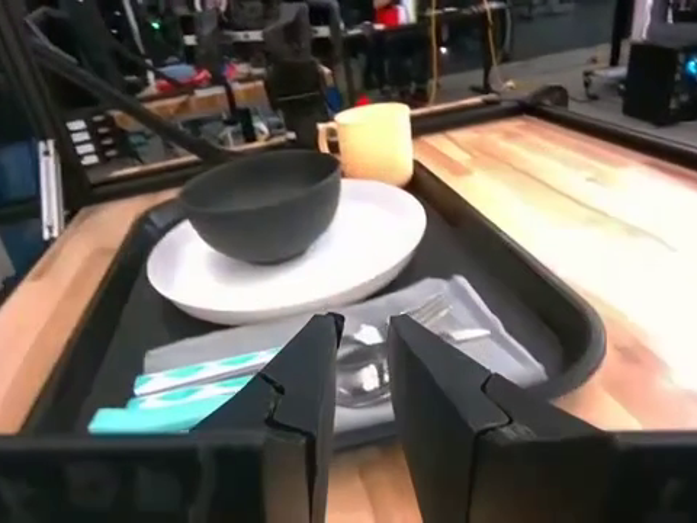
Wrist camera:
In camera coordinates, the point at <593, 64> has a depth of four hundred seventy-seven centimetres.
Between the point at <597, 103> and the point at <646, 199>, the one more in the foreground is the point at <646, 199>.
The actual distance between the point at <276, 51> and the point at <597, 103> is close to three hundred ninety-two centimetres.
